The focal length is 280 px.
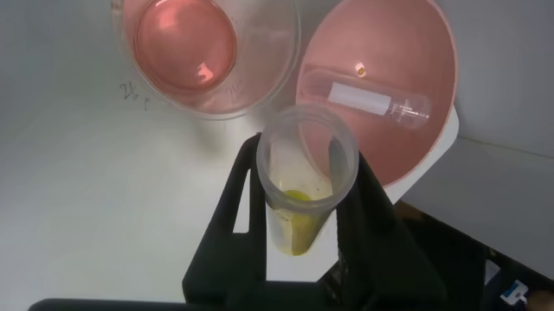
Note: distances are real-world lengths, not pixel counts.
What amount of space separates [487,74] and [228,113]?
26.2cm

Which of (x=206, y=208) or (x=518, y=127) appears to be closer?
(x=206, y=208)

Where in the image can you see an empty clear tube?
[376, 102]

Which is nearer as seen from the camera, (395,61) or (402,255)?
(402,255)

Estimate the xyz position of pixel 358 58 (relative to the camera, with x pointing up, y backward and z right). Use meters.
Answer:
(0.091, -0.254, 0.076)

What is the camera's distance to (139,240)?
0.786 ft

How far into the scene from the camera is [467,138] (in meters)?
0.372

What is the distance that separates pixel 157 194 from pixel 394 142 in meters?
0.212

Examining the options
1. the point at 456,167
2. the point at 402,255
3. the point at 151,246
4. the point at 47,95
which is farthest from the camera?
the point at 456,167

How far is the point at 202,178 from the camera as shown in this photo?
24.5cm

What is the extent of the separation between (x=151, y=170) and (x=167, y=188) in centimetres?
2.1

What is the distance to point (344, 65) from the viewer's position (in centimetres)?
25.4

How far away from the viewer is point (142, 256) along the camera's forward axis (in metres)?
0.244

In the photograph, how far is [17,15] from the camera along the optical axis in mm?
170

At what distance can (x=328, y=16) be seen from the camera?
172 mm

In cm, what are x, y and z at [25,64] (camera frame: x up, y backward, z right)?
(6.0, -17.7, -15.9)

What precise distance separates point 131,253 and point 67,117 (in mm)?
122

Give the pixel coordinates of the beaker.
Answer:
(279, 66)

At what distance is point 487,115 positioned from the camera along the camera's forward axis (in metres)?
0.319
